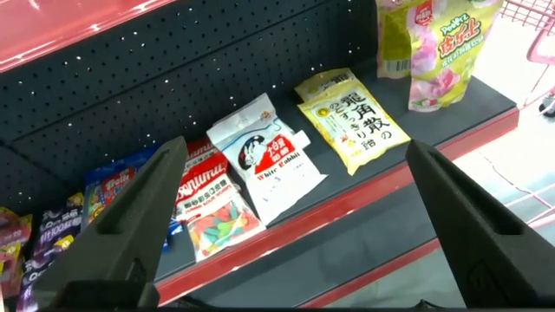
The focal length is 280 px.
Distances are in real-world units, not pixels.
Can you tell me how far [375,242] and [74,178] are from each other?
75.8 centimetres

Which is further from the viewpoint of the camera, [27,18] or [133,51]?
[133,51]

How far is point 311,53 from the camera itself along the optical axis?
611mm

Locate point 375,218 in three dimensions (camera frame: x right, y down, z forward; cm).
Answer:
(28.8, 16.6, 84.4)

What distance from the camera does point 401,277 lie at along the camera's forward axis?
84.7cm

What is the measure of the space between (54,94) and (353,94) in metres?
0.538

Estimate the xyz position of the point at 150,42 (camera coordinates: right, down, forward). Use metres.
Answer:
(-0.214, -0.203, 0.483)

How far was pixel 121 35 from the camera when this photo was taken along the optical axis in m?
0.461

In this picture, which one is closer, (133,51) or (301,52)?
(133,51)

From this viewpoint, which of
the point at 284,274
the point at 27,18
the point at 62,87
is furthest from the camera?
the point at 284,274

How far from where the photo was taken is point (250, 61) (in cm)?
57.2

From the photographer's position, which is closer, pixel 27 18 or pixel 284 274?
pixel 27 18

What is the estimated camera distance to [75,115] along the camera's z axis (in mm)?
519

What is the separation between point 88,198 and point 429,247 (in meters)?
0.829

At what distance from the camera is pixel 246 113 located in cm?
56.6

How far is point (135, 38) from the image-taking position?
0.470m

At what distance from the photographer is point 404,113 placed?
1.854 ft

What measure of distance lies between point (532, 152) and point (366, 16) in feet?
2.638

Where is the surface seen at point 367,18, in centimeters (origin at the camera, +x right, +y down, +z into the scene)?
(18.9, -30.3, 60.5)

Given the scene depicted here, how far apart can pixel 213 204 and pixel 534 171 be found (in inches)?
40.49

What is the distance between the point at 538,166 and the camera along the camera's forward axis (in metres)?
0.929

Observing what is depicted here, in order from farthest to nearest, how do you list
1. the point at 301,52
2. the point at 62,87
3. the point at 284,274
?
1. the point at 284,274
2. the point at 301,52
3. the point at 62,87

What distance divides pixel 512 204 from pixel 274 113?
0.825 meters
